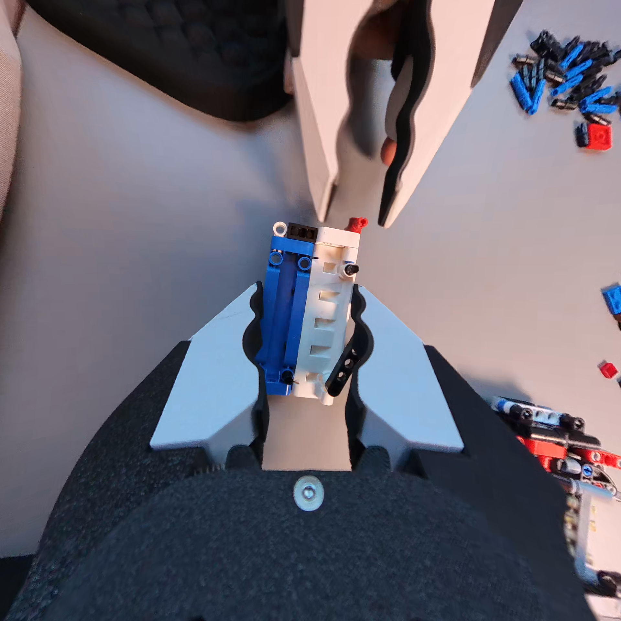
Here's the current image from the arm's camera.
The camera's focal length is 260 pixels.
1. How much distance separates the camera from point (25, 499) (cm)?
About 14.1 cm.
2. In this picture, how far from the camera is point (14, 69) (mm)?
144 mm or so.
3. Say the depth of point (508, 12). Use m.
The camera is 0.098 m from point (508, 12).
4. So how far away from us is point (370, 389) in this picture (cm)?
7.5 cm.
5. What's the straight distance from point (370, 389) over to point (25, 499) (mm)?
I get 200 mm.
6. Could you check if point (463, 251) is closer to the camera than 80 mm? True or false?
false
